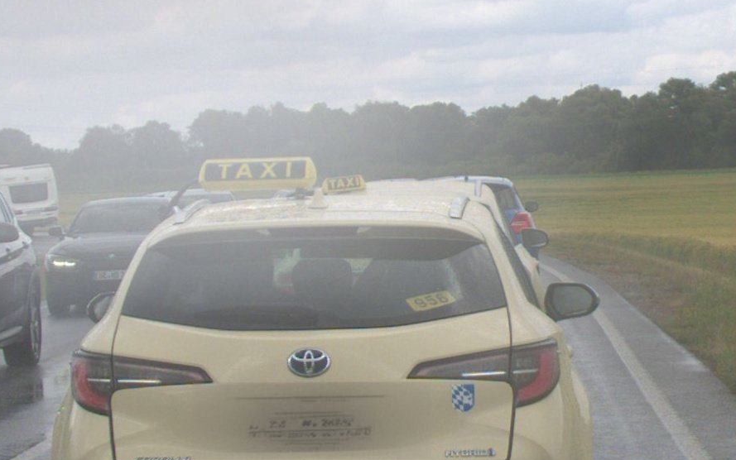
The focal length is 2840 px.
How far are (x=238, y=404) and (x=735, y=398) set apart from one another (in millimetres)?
10571

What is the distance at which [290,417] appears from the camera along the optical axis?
27.6 feet

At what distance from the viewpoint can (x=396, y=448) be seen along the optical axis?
8444 millimetres

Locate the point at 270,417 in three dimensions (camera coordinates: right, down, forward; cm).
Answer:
(-29, 55, 841)

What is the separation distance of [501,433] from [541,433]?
12 centimetres

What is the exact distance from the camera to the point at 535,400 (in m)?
8.44

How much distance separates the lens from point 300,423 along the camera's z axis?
8.41 meters

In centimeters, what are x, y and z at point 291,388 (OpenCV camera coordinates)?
(-23, 46, 838)

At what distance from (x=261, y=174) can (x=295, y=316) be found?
688mm

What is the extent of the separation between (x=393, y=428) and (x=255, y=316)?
3.05 feet

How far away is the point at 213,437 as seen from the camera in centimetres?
842

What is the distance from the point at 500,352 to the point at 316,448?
62cm

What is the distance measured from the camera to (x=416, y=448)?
8.46m

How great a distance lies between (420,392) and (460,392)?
13 cm

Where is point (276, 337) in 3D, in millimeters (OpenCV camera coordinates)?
(-280, 326, 8624)

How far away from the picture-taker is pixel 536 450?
841cm

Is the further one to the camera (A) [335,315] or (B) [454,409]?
(A) [335,315]

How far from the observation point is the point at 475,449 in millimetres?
8395

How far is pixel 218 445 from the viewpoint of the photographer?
8.44 m
